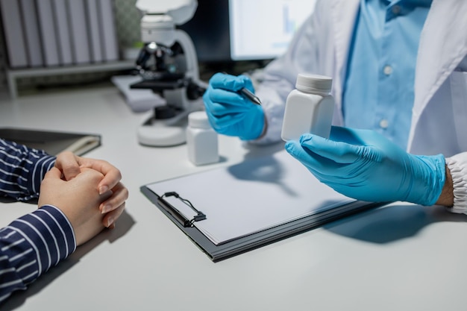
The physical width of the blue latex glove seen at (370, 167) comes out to 8.4 cm.
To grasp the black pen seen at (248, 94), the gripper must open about 1.0 cm.
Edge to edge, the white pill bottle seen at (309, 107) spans 5.7 cm.
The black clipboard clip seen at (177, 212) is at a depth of 80.1 cm.
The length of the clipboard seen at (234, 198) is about 30.0 cm.
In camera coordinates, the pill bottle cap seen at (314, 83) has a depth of 73.8 cm.
